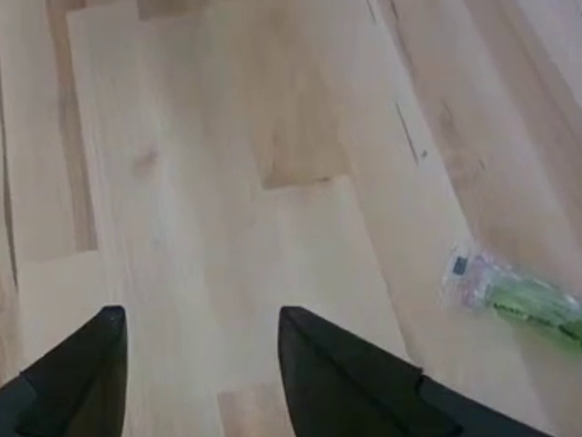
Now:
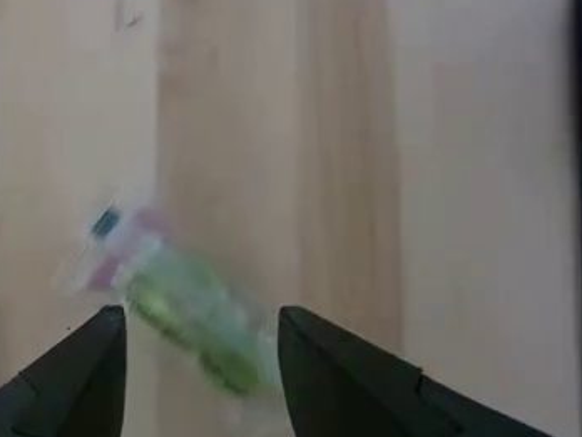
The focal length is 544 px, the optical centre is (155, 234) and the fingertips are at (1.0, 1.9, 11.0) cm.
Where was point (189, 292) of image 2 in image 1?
[531, 293]
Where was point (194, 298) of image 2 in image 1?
[536, 296]
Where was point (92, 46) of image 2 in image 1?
[405, 173]
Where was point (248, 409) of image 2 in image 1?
out of view
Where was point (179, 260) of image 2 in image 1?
[514, 276]
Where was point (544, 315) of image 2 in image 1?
out of view
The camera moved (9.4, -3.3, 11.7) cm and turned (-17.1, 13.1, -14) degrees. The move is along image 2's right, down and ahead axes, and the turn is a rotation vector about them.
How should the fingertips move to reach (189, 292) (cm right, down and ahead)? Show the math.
In image 1: (531, 293)
Lens distortion: small
With the camera's turn undone = (531, 293) rotated by (17.1, -13.1, 14) degrees = (365, 198)
Shift in x = 365 − 189 = 176 px
Pixels from centre = 365 − 155 = 210 px
Depth = (focal length × move right − pixels from centre × move ahead) / shift = (544 × 9.4 − 210 × 11.7) / 176 = (5113.6 − 2457) / 176 = 2656.6 / 176 = 15.1 cm
Right of the camera = (x − centre x) × depth / focal length = (189 − 155) × 15.1 / 544 = 0.9 cm
Down from the camera = (y − centre y) × depth / focal length = (292 − 234) × 15.1 / 544 = 1.6 cm
From the fingertips = (right, down, depth) − fingertips = (0.9, 1.6, 15.1) − (1.0, 1.9, 11.0) = (-0.1, -0.3, 4.1) cm
Between the fingers? no
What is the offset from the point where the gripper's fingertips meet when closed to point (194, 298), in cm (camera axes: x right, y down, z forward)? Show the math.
In image 1: (536, 296)
Lens distortion: small
With the camera's turn undone = (536, 296) rotated by (17.1, -13.1, 14) degrees = (368, 201)
Shift in x = 368 − 194 = 174 px
Pixels from centre = 368 − 155 = 213 px
Depth = (focal length × move right − pixels from centre × move ahead) / shift = (544 × 9.4 − 213 × 11.7) / 174 = (5113.6 − 2492.1) / 174 = 2621.5 / 174 = 15.1 cm
Right of the camera = (x − centre x) × depth / focal length = (194 − 155) × 15.1 / 544 = 1.1 cm
Down from the camera = (y − centre y) × depth / focal length = (298 − 234) × 15.1 / 544 = 1.8 cm
From the fingertips = (right, down, depth) − fingertips = (1.1, 1.8, 15.1) − (1.0, 1.9, 11.0) = (0.1, -0.1, 4.1) cm
Between the fingers? no
